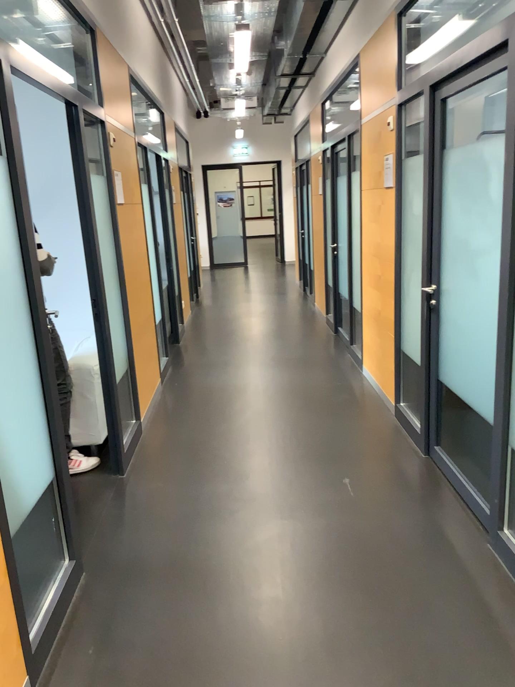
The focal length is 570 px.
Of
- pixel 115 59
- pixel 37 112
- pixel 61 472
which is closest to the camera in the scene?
pixel 61 472

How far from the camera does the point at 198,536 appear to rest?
2.71 m

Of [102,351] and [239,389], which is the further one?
[239,389]

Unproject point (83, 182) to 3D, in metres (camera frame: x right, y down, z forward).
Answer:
(-1.20, -1.06, 3.95)

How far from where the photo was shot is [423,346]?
10.7 feet

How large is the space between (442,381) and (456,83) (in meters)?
1.63

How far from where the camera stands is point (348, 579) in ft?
7.71

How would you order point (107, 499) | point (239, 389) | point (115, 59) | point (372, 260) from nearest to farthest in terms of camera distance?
point (107, 499) → point (115, 59) → point (372, 260) → point (239, 389)

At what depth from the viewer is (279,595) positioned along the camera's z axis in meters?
2.28

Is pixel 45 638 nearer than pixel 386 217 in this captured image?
Yes

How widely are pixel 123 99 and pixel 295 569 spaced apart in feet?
9.67

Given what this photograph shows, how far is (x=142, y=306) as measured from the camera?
419 centimetres

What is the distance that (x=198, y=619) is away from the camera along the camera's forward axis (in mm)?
2176

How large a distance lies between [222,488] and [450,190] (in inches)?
79.1

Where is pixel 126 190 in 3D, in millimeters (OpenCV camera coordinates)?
(-827, -922, 3621)

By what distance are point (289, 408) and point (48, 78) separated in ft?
9.26

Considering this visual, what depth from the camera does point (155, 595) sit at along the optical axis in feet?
7.60

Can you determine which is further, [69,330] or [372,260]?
[372,260]

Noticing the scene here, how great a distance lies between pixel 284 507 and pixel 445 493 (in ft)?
2.78

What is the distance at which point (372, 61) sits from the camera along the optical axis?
4273 mm

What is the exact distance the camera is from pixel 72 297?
419cm

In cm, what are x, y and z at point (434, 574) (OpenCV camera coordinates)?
(73, 98, 235)

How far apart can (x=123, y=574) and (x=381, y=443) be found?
1847mm
